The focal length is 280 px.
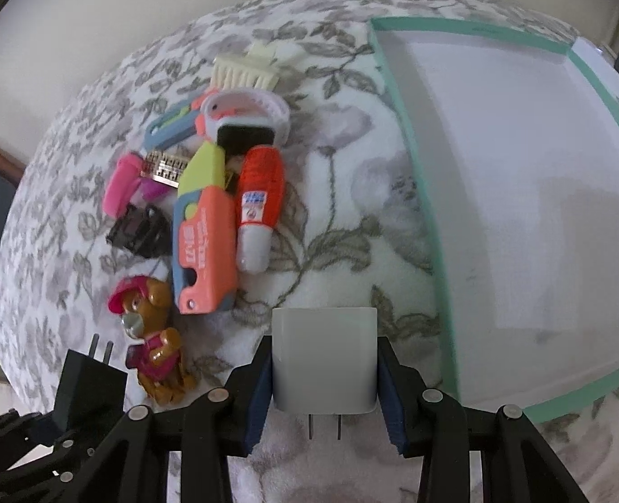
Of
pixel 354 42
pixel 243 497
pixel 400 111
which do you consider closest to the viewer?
pixel 243 497

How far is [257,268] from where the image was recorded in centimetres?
14.6

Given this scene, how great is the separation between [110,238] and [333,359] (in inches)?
7.24

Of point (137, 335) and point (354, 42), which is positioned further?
point (354, 42)

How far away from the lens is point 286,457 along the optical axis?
0.118 metres

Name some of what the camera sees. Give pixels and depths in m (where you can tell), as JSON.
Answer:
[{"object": "black plug adapter", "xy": [88, 386]}, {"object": "white plug adapter", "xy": [324, 354], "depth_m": 0.095}, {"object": "teal-rimmed white tray", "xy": [425, 206], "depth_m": 0.138}]

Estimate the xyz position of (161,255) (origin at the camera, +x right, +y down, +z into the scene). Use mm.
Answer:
(-105, 1, 177)

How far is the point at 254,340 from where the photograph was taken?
0.144 m

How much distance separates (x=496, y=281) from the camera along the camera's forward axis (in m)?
0.120

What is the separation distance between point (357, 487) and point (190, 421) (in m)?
0.105

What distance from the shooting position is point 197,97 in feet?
0.650

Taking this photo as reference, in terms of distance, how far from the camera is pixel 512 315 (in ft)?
0.369

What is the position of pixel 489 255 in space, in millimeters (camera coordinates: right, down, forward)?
(95, 1, 125)

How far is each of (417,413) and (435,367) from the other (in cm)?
6.1

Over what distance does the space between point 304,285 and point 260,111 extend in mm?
130

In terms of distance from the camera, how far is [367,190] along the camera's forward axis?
155 millimetres

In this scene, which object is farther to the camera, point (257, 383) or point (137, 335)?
point (137, 335)

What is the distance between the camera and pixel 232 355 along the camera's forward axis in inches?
5.67
